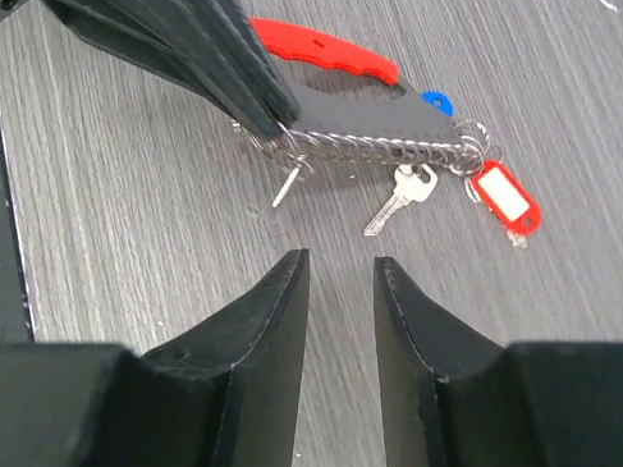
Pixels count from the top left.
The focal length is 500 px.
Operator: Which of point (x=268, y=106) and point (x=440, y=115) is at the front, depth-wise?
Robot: point (x=268, y=106)
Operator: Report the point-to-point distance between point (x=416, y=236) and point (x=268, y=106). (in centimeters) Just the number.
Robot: 13.9
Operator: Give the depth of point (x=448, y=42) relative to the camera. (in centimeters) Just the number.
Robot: 29.6
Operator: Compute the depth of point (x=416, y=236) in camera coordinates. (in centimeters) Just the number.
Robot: 27.2
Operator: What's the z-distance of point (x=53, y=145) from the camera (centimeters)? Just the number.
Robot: 26.7
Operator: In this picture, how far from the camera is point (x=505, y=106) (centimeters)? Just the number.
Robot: 29.1
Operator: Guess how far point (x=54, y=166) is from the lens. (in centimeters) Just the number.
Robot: 26.5
